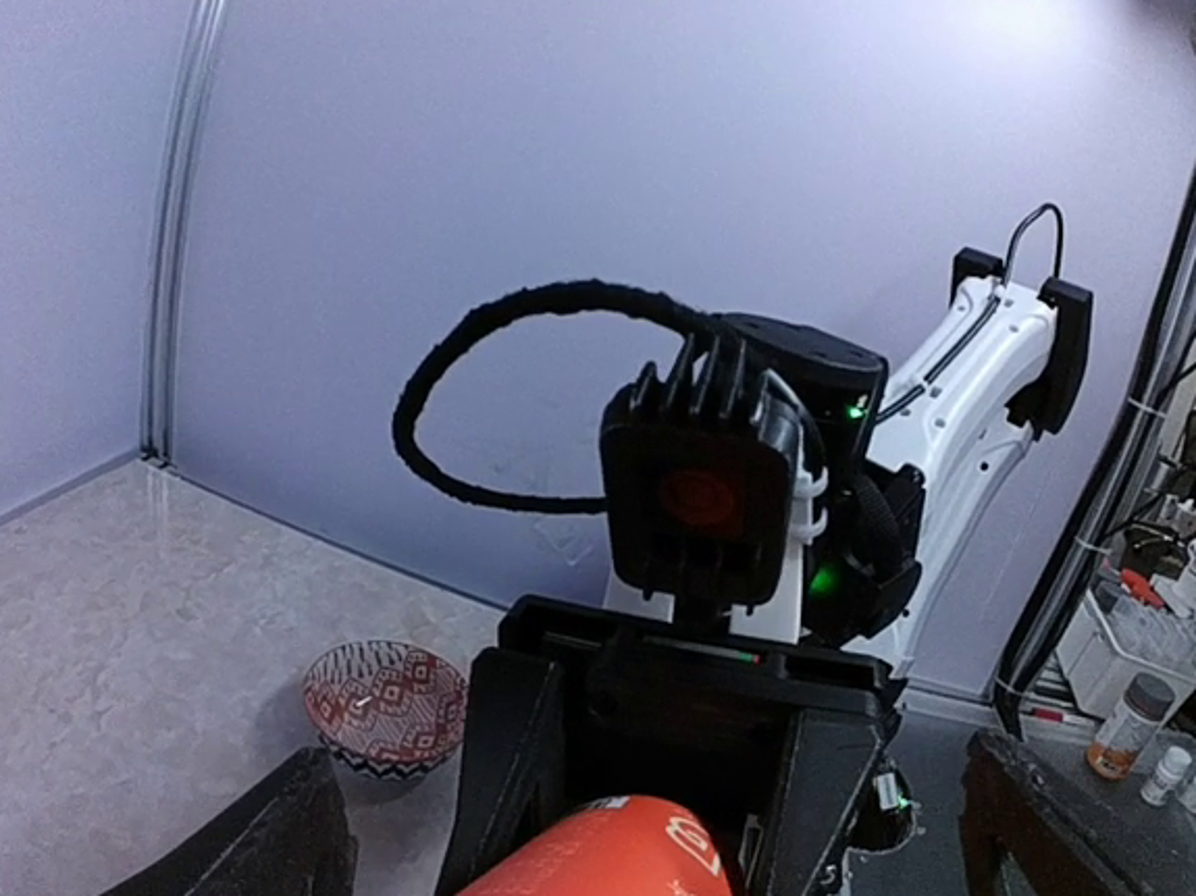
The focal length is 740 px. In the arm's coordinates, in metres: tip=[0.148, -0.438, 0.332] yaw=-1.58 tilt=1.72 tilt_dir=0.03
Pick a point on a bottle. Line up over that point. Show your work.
Bottle: pixel (602, 874)
Where the gripper would land: (625, 862)
Error right in the image ≈ -0.004 m
Error up in the image ≈ -0.004 m
Image right, in the arm's axes = (cos(yaw), sin(yaw)) = (cos(-1.58), sin(-1.58)) = (-0.009, -1.000)
Image up, in the arm's axes = (-sin(yaw), cos(yaw)) = (1.000, -0.009)
Move = error right * image right + error up * image up = -0.004 * (-0.009, -1.000) + (-0.004) * (1.000, -0.009) = (-0.004, 0.004) m
New position = tip + move = (0.148, -0.438) + (-0.004, 0.004) = (0.144, -0.434) m
Distance to move = sqrt((-0.004)^2 + 0.004^2) = 0.006 m
Lined up already (within 0.02 m)? 0.006 < 0.02, so yes
